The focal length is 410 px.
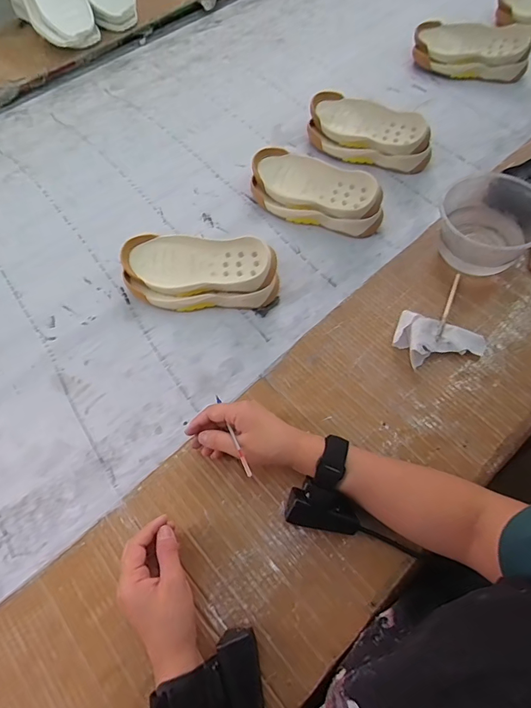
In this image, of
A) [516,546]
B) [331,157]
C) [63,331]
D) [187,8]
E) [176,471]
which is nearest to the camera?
[516,546]

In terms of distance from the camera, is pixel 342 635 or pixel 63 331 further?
pixel 63 331

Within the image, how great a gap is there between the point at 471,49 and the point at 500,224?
0.491 m

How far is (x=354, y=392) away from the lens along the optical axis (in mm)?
502

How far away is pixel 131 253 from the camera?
2.003 feet

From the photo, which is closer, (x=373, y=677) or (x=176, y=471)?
(x=373, y=677)

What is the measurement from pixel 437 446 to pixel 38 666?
0.460 metres

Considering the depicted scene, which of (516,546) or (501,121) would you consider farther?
(501,121)

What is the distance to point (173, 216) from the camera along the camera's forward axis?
0.691 m

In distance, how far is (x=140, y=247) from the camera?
0.611 m

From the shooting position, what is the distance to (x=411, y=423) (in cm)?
48.1

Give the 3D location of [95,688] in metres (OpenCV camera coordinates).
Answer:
(-0.157, 0.310, 0.380)

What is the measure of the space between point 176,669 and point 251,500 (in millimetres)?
159

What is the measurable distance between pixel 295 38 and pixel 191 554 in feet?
3.387

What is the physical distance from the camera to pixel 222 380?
0.549 m

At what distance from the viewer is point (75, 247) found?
0.668m

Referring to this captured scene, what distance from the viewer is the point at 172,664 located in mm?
342

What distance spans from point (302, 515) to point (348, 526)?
0.046m

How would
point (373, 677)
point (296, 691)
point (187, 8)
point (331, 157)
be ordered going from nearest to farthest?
1. point (373, 677)
2. point (296, 691)
3. point (331, 157)
4. point (187, 8)

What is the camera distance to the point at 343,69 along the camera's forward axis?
85.1 centimetres

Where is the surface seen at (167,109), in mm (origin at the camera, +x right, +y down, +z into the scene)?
(-196, -491, 826)

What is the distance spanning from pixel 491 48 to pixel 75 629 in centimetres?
112.7

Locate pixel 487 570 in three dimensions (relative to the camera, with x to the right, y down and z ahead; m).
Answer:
(0.196, 0.192, 0.364)
